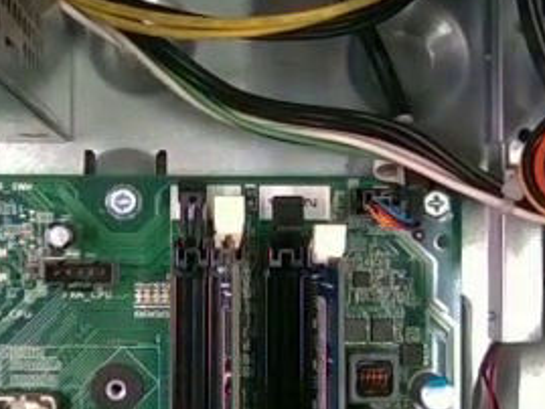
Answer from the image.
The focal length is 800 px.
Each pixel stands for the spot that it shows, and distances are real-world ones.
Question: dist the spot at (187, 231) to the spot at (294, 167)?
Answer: ~0.030 metres

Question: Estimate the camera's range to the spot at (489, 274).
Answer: Around 0.201 metres.

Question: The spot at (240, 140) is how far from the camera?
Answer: The camera is 0.193 metres from the spot at (240, 140).

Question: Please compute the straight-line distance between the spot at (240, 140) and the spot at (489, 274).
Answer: My estimate is 0.069 metres.

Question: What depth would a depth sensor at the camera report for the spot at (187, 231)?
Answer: Its depth is about 0.183 metres.

